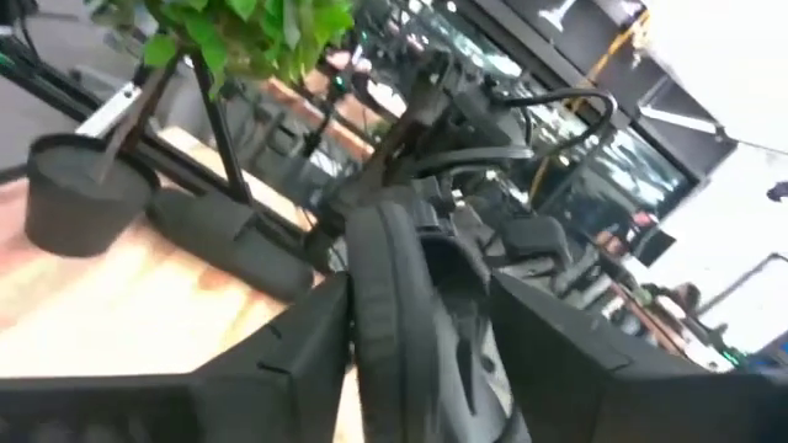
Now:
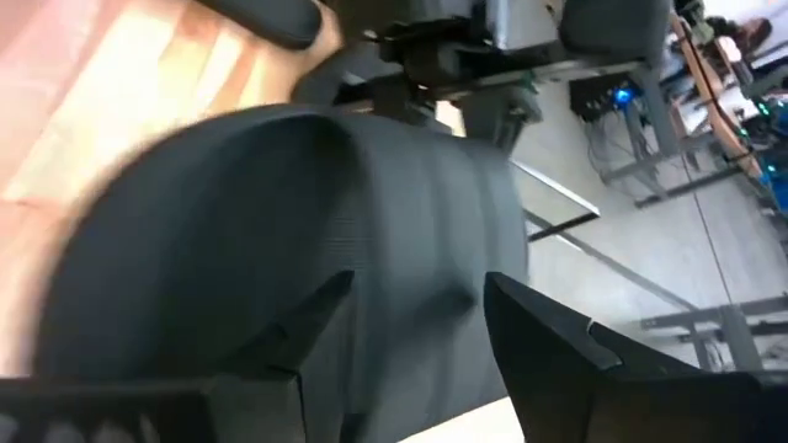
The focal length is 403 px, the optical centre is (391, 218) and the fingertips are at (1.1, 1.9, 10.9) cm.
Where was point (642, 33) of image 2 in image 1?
[551, 239]
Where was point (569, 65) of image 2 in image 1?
[510, 269]
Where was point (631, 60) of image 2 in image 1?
[548, 258]
